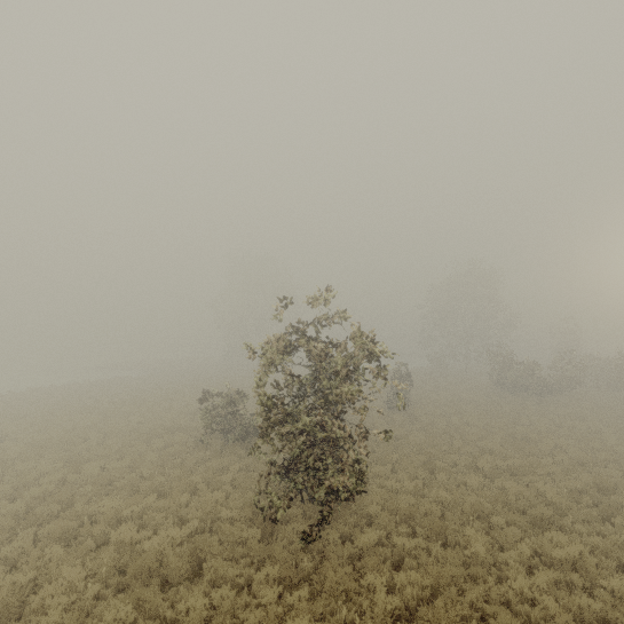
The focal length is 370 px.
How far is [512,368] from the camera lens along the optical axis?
105 ft

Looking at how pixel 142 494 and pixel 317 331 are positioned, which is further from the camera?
pixel 142 494

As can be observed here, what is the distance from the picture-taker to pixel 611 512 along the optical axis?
11.5m

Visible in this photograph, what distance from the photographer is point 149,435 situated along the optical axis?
63.9 feet

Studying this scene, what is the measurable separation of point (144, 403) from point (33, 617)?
834 inches

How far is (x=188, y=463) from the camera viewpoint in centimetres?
1651

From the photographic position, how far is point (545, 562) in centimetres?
932

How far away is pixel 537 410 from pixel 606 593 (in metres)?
20.5

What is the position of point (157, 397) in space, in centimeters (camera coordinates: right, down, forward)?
(-1226, 688, 3028)

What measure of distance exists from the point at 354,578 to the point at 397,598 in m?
1.23

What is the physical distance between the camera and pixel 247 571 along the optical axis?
9.06m

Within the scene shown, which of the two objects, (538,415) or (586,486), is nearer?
(586,486)

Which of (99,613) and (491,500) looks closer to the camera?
(99,613)

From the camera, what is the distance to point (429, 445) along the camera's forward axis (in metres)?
18.0

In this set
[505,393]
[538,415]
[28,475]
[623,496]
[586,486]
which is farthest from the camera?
[505,393]

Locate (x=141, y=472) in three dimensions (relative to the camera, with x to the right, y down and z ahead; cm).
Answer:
(-682, 646, 1539)

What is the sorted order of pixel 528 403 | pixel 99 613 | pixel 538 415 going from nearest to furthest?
pixel 99 613 → pixel 538 415 → pixel 528 403

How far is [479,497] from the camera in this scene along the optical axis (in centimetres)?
1260

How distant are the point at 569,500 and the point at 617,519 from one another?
2.04 meters

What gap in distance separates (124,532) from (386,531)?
7251 mm
